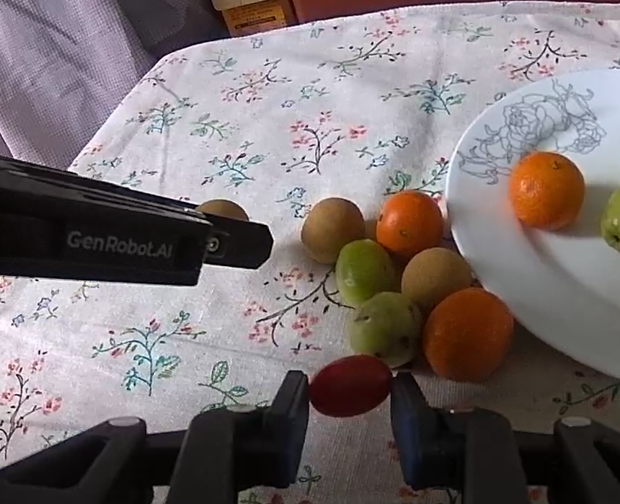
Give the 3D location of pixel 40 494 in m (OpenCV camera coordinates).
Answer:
(-0.037, 0.033, 0.061)

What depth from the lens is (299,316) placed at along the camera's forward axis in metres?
0.227

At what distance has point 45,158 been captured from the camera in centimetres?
63.3

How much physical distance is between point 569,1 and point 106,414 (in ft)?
1.310

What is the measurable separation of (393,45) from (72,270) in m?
0.313

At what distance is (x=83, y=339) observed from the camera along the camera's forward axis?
0.824ft

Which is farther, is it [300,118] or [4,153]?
[4,153]

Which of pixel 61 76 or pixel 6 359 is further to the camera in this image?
pixel 61 76

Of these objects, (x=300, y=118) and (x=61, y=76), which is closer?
(x=300, y=118)

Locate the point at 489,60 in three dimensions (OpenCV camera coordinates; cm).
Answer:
(11.6, -12.7, 32.3)

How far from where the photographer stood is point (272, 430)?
101 mm

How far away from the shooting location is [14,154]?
620 mm

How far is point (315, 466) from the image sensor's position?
0.581ft

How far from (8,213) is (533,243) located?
7.43 inches

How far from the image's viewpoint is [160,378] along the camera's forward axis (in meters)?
0.223

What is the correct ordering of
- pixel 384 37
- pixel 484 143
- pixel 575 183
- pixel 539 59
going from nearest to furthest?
1. pixel 575 183
2. pixel 484 143
3. pixel 539 59
4. pixel 384 37

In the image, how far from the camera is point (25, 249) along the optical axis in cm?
10.9

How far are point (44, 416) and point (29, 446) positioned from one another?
0.66 inches

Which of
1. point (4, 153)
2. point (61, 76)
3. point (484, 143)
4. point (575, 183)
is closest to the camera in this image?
point (575, 183)

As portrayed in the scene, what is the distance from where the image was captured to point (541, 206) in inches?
7.92

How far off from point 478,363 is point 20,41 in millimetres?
623

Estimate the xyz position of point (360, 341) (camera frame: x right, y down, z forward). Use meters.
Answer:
(0.017, 0.030, 0.180)

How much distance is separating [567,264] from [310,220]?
111 mm
